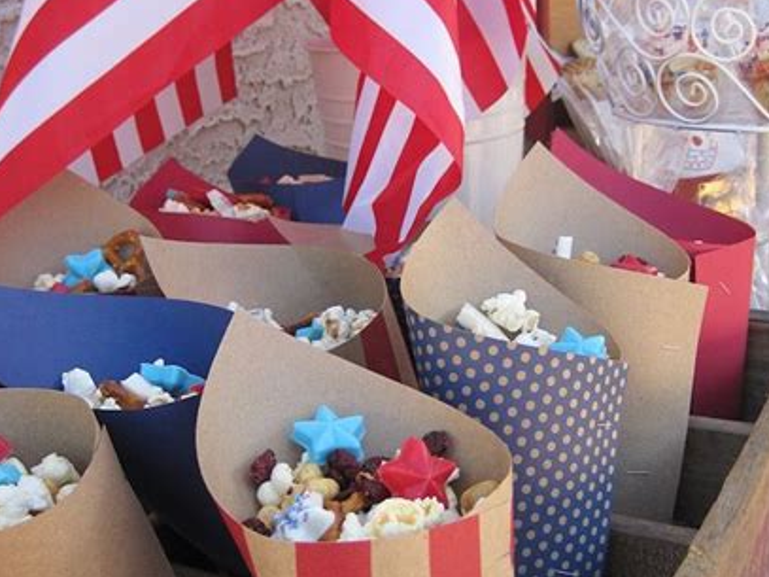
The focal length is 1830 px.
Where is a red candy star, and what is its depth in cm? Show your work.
Pixel: (416, 472)
Edges: (380, 468), (450, 475)
Size in the image = √((450 - 380)² + (475 - 468)²) = 70 px
Actual size ≈ 2.1 cm
Distance = focal length × actual size / size in the image = 1830 × 2.1 / 70 = 54.9 cm
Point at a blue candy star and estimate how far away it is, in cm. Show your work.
Pixel: (329, 434)
Edges: (291, 434), (363, 434)
Size in the image = 363 - 291 = 72 px
Actual size ≈ 2.2 cm
Distance = focal length × actual size / size in the image = 1830 × 2.2 / 72 = 55.9 cm
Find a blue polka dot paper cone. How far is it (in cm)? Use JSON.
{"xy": [528, 419], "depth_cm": 60.0}
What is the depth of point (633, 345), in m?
0.670
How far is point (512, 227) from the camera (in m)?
0.740
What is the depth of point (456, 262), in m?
0.660
